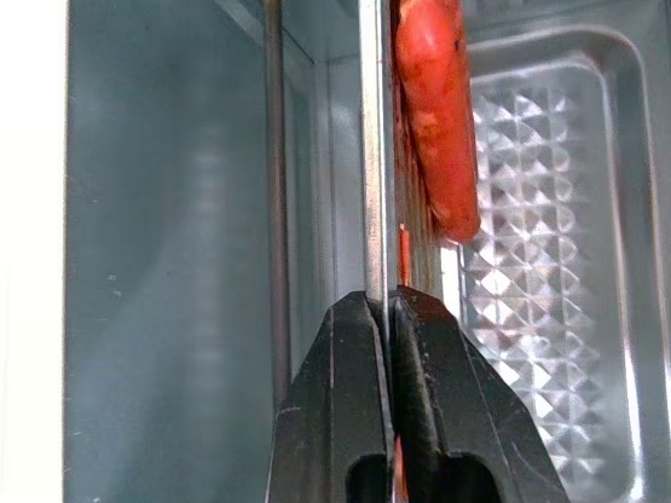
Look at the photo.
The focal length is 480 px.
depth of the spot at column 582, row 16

227 mm

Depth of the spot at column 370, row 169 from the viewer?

87 mm

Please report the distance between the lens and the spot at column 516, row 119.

250 mm

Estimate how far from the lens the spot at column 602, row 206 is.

239 mm

